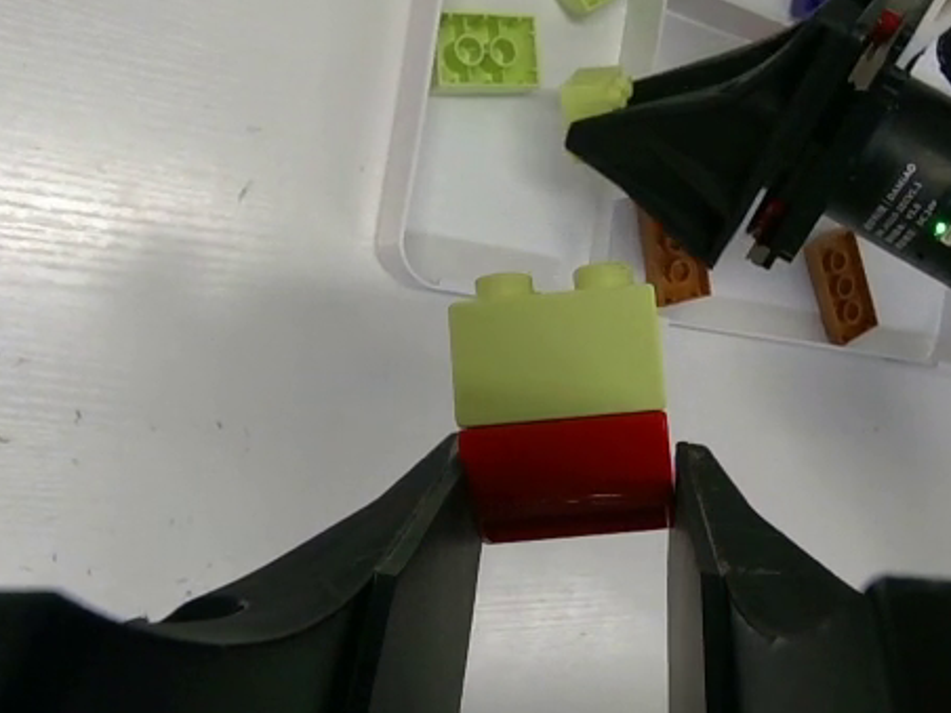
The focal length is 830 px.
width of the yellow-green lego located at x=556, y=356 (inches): 0.7
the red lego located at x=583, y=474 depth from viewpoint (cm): 12.7
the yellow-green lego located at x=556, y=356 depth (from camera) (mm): 126
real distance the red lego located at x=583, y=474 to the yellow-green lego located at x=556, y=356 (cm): 1.9
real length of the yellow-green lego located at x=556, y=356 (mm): 32
